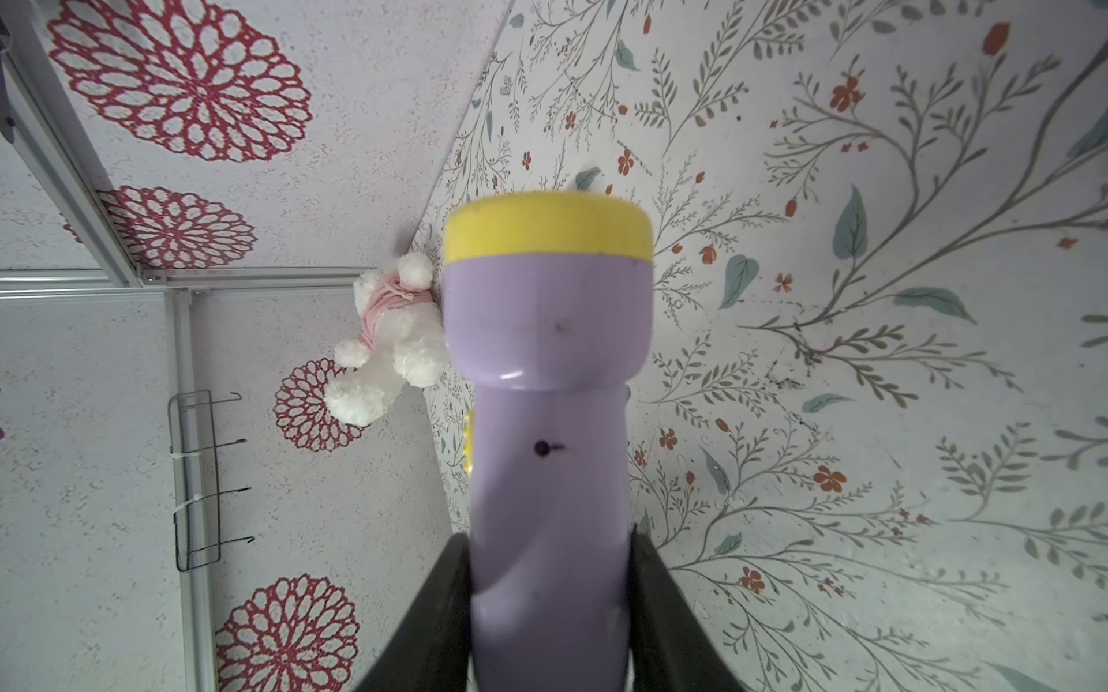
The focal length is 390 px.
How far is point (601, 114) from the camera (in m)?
0.316
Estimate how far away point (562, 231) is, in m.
0.074
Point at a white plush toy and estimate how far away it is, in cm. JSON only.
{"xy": [398, 352], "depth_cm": 51.2}
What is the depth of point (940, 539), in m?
0.176
